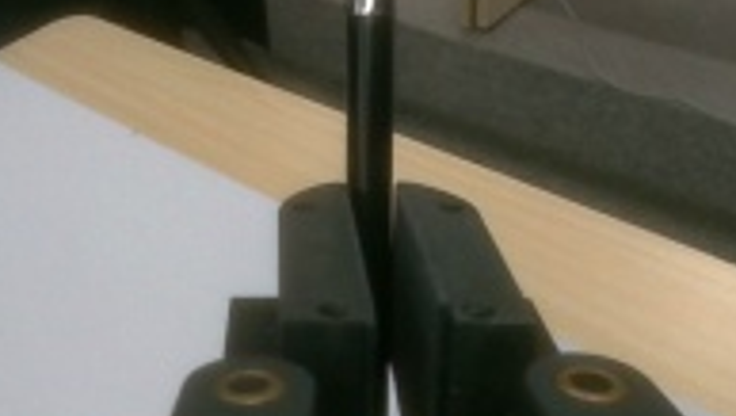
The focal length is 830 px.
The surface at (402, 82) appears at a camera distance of 1.69m.
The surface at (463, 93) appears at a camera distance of 1.64m.
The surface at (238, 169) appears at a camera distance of 0.46m.
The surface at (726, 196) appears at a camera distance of 1.40m.
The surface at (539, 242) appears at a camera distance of 0.40m.
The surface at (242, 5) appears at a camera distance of 1.42m.
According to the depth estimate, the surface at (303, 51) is 1.80m from the camera.
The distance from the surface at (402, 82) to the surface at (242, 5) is 0.40m.
